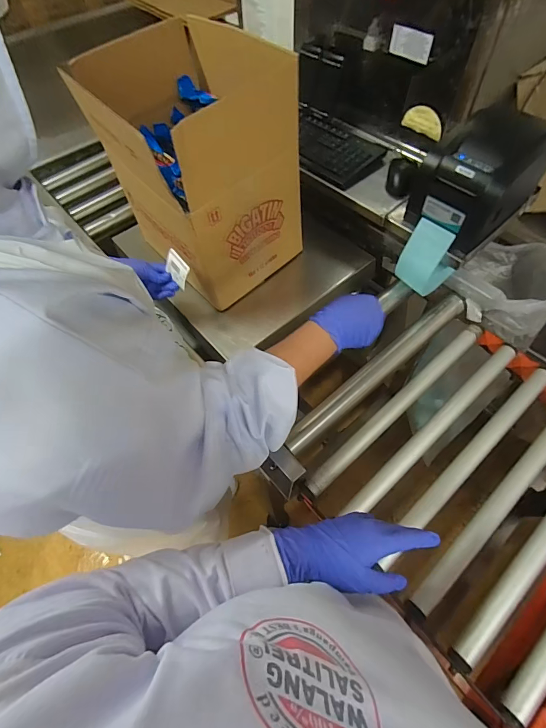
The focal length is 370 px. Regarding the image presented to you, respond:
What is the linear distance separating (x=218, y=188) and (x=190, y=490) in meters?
0.467

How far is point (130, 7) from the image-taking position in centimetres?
167.0

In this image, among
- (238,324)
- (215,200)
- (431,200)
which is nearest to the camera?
(215,200)

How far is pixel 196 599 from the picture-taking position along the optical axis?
33.7cm

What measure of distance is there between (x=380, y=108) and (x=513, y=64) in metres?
0.445

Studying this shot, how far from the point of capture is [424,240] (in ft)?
2.323

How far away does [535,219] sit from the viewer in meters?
0.907

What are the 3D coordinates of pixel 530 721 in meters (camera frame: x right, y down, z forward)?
(0.307, 0.425, 0.441)

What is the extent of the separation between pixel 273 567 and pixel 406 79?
946 mm

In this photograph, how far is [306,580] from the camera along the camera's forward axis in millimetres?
363

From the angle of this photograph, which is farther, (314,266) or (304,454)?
(314,266)

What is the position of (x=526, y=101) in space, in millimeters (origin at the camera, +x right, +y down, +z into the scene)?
(531, -550, 774)

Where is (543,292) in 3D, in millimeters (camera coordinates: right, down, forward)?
(611, -161, 835)

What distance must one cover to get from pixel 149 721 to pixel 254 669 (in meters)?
0.057

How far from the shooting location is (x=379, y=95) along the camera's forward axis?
83.6 centimetres

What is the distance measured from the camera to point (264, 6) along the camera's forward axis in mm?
896

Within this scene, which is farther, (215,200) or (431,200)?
(431,200)

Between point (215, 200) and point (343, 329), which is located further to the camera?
point (215, 200)

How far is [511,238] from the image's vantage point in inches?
36.19

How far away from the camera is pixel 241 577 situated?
354 millimetres

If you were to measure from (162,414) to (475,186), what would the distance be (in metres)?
0.607

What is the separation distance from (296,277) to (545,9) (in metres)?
0.879

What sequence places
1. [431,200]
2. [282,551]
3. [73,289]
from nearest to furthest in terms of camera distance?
1. [73,289]
2. [282,551]
3. [431,200]
